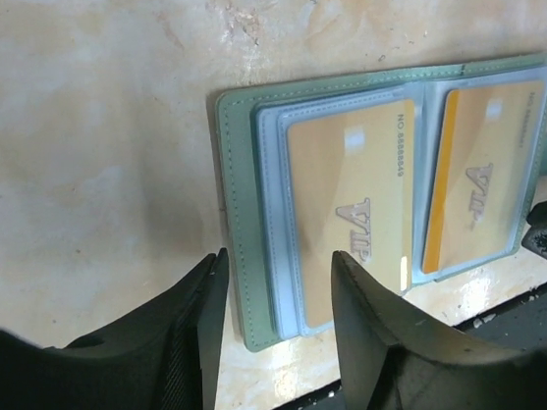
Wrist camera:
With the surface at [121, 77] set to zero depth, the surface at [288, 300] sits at 1.6 in.
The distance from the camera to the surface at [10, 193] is 4.8 in.
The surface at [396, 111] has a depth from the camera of 6.2 in.
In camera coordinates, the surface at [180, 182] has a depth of 5.6 in.
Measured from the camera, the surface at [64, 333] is 5.6 in away.
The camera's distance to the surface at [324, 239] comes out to 6.4 in.
